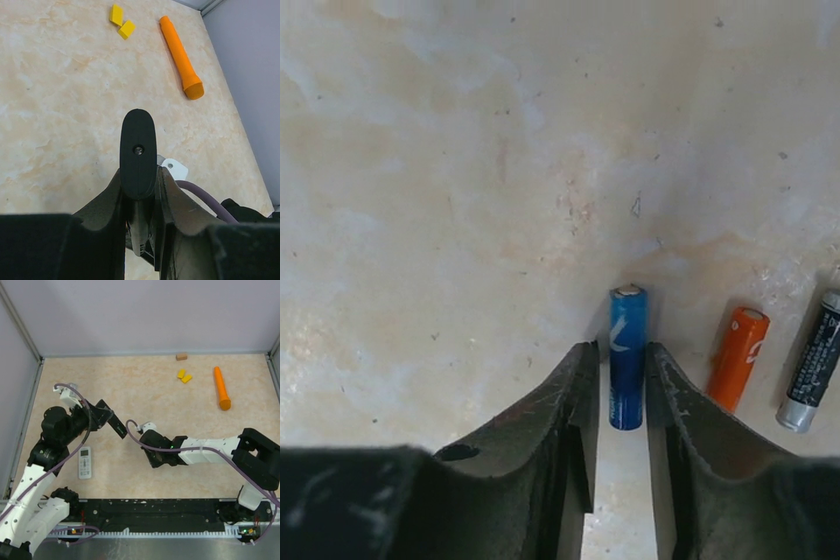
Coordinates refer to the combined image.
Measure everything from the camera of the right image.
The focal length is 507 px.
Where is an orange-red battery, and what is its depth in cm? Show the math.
Position in the image: (738, 358)
Edges: (717, 351), (752, 365)
Size in the image = sqrt((752 - 717)^2 + (365 - 351)^2) = 38 px
Real size ≈ 1.0 cm
Distance = focal length * real size / size in the image = 507 * 1.0 / 38 = 13.3 cm
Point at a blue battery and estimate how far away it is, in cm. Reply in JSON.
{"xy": [628, 321], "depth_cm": 14.1}
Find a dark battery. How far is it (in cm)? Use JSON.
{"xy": [820, 361], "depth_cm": 13.7}
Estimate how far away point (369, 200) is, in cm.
14.5
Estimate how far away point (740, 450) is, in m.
0.074
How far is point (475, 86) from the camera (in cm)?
13.2
